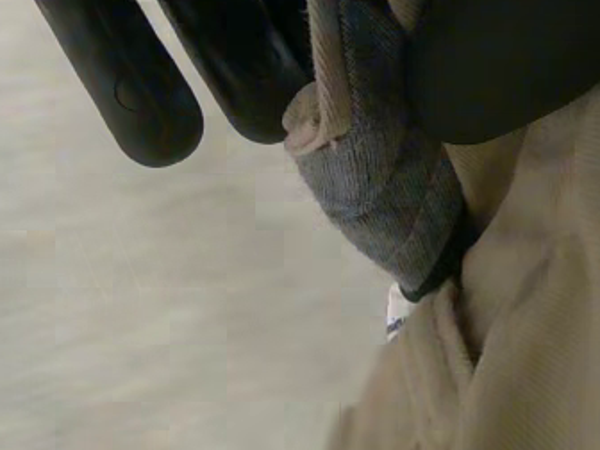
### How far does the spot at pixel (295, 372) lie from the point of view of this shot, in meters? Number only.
0.612

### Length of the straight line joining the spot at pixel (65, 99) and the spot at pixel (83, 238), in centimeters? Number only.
12.3

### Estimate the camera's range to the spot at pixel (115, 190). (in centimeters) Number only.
60.4

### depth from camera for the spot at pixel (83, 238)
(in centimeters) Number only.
59.2

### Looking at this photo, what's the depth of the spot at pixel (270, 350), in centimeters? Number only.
61.0

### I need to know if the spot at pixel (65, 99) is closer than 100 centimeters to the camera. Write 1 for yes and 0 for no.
1

